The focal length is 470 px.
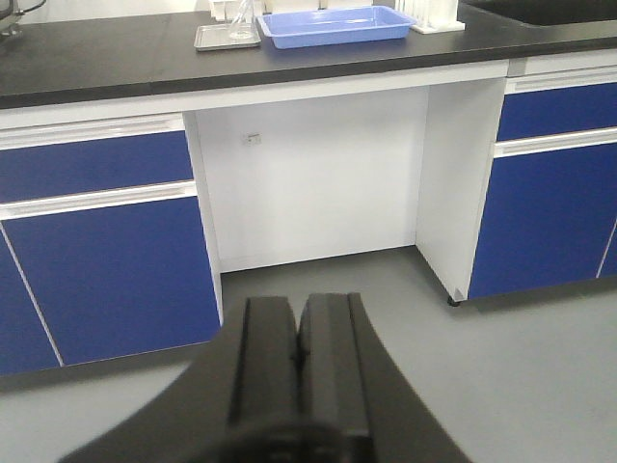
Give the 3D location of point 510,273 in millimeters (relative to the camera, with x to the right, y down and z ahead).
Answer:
(565, 161, 1263)

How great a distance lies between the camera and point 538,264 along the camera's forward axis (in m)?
1.26

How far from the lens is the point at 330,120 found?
4.378 ft

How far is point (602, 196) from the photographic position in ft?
3.85

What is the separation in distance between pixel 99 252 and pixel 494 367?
38.63 inches

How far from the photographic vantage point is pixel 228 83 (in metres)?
0.87

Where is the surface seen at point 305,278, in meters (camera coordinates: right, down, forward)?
(0.027, 0.212, 1.526)

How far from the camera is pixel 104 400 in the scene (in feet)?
3.79

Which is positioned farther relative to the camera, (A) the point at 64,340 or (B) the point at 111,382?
(B) the point at 111,382

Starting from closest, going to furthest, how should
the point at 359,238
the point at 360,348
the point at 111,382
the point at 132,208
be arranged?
the point at 360,348 < the point at 132,208 < the point at 111,382 < the point at 359,238

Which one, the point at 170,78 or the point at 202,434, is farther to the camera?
the point at 170,78

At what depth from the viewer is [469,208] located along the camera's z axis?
1205 millimetres

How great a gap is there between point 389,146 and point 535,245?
0.48m

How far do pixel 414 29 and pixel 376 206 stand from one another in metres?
0.59

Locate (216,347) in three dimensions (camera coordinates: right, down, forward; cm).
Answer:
(-1.6, 2.6, 9.3)

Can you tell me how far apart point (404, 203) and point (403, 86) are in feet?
2.12

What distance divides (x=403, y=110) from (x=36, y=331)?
108.8cm

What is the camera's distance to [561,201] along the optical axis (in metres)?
1.16

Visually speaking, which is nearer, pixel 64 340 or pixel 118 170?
pixel 118 170

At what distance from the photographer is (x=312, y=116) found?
1.32 meters

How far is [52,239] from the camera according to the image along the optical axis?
0.97 m

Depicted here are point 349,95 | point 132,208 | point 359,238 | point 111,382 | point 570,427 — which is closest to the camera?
point 132,208

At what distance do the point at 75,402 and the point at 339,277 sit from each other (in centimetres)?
80.6
